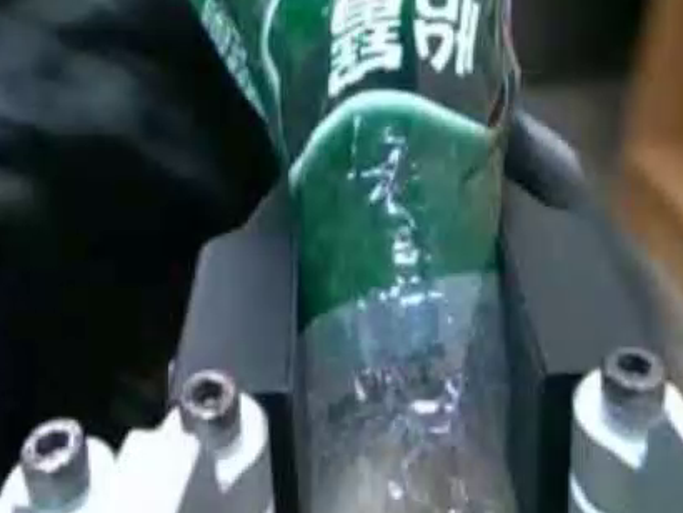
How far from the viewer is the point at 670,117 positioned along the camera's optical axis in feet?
2.83

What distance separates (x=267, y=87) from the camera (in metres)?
0.13

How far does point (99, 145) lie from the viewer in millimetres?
279

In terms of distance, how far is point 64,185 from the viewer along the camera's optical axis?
28.1cm

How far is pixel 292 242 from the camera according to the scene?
0.12 meters

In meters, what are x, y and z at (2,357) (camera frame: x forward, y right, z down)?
(0.287, -0.117, 0.026)

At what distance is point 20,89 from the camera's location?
274 mm

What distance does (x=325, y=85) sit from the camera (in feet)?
0.39

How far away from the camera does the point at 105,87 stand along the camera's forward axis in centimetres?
27.9

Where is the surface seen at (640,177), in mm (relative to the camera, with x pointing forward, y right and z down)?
(873, 315, -64)

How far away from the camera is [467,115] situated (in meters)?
0.12
